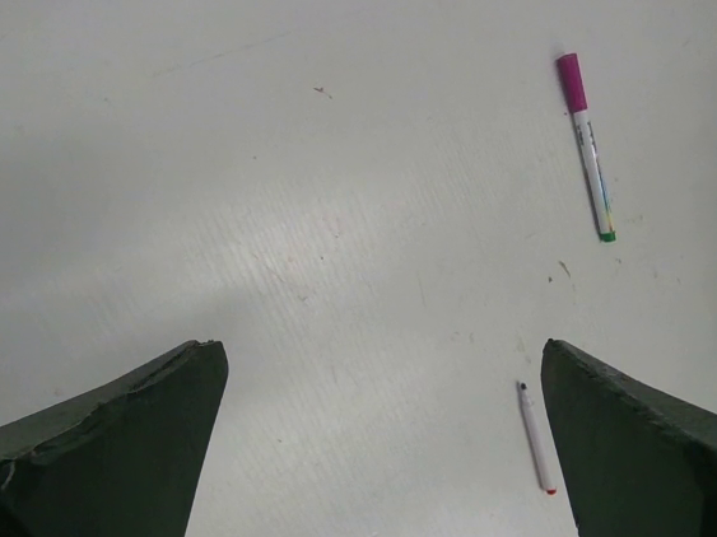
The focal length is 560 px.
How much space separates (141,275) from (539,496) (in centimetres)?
30.8

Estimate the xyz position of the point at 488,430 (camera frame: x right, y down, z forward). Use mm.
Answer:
(89, 111, 371)

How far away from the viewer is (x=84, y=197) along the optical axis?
276mm

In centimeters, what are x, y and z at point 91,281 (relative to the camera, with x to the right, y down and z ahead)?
(-13.2, 0.7, 27.8)

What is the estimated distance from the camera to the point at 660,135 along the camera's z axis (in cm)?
43.2

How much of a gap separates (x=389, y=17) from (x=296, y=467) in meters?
0.274

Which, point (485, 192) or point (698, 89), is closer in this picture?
point (485, 192)

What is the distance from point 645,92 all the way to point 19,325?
17.63 inches

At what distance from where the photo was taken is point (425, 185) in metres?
0.349

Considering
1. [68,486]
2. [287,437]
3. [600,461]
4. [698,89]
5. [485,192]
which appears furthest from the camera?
[698,89]

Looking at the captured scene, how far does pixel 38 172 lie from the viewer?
268 millimetres

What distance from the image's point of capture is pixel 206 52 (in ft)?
0.972

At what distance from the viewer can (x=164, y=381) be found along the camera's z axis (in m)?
0.111

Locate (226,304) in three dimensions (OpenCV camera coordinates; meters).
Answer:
(-0.071, 0.020, 0.303)

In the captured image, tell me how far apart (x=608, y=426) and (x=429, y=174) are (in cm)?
26.4

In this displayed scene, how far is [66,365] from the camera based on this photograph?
274mm

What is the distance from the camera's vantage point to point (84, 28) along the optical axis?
275 millimetres

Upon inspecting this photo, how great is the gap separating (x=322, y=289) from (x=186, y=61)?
0.142m

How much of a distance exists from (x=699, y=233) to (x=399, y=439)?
31.6 centimetres

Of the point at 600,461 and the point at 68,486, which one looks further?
the point at 600,461

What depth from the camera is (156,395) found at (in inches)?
4.25

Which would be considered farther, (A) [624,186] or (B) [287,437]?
(A) [624,186]

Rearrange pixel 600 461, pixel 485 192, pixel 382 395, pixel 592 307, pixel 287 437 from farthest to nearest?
pixel 592 307, pixel 485 192, pixel 382 395, pixel 287 437, pixel 600 461
